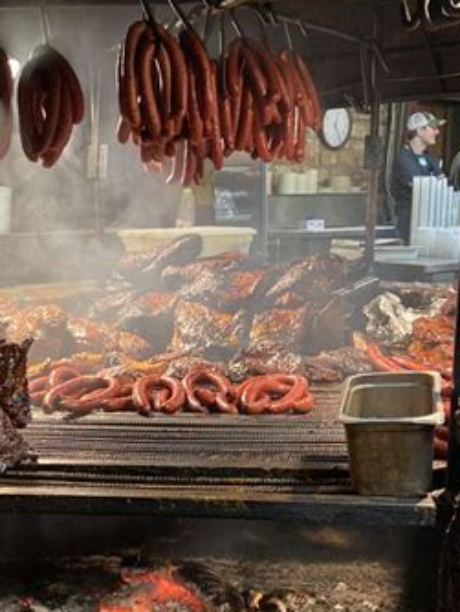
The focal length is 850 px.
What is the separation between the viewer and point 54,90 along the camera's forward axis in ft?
16.3

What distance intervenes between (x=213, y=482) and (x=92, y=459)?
58 centimetres

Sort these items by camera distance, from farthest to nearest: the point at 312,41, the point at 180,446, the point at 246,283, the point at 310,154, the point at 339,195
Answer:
the point at 310,154 → the point at 339,195 → the point at 312,41 → the point at 246,283 → the point at 180,446

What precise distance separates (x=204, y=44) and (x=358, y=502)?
10.6 feet

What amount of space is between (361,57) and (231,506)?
5.29 meters

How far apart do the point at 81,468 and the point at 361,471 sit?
3.72ft

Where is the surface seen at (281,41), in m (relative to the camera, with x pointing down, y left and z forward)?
(-2.43, -0.47, 8.20)

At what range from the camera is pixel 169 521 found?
17.5 feet

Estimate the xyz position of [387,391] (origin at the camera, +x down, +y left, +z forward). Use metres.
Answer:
(0.35, -0.64, 3.44)

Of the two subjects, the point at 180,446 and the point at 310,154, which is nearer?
the point at 180,446

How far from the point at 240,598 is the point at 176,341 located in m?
1.73

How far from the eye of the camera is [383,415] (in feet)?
11.3

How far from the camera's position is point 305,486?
3232mm

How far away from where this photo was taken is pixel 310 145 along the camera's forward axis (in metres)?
20.6

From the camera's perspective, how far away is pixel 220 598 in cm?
471

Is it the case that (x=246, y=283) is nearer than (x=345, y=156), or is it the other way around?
(x=246, y=283)

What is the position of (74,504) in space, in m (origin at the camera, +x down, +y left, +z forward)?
(0.75, 0.58, 3.10)

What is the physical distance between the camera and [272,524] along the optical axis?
17.1ft

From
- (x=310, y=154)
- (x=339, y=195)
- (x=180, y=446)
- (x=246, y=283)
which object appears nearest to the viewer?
(x=180, y=446)

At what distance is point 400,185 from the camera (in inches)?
505

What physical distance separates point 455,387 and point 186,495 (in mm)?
1077

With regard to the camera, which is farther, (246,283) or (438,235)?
(438,235)

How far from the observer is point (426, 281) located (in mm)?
8952
